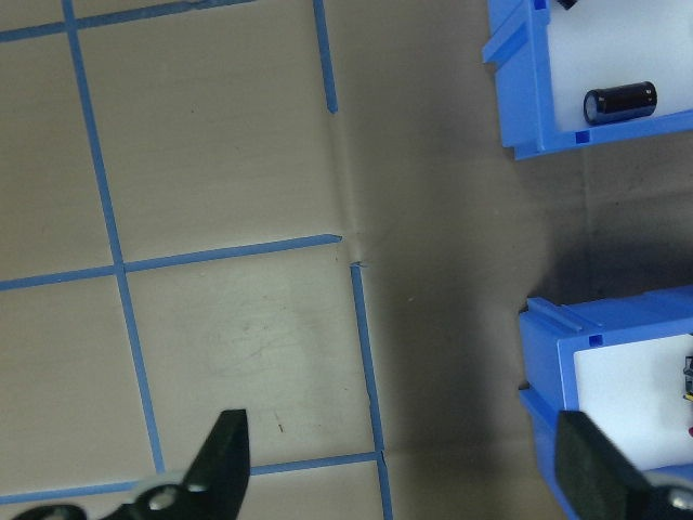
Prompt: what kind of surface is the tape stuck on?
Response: Flat brown, cardboard-like surface

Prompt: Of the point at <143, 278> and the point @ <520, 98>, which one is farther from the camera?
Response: the point at <143, 278>

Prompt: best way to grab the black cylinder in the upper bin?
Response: Come in from above and close the jaws gently across its sides, keeping clear of the bin wall.

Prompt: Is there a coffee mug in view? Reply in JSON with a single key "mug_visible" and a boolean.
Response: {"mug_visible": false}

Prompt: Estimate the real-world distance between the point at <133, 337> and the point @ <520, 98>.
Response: around 438mm

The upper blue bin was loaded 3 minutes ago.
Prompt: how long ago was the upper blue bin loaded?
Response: 3 minutes ago

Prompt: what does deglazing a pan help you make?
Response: A pan sauce or gravy

